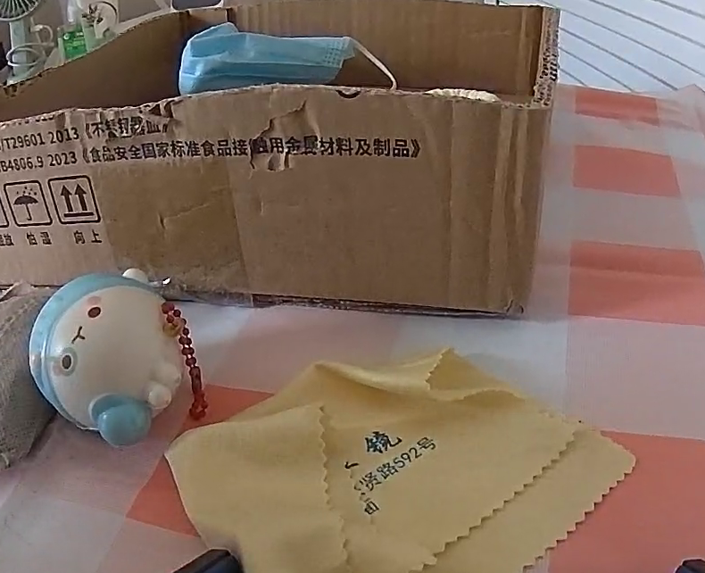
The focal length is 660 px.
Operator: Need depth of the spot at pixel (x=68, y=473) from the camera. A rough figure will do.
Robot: 181 mm
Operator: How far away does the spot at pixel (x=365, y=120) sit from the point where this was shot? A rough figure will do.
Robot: 193 mm
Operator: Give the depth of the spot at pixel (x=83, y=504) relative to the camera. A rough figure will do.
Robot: 170 mm
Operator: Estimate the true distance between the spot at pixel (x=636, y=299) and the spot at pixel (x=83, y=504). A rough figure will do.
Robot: 198 mm
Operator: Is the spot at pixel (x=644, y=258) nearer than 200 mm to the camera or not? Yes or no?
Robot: No
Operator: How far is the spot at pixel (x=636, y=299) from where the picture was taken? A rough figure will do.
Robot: 229 mm
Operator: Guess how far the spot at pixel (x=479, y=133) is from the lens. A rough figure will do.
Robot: 187 mm
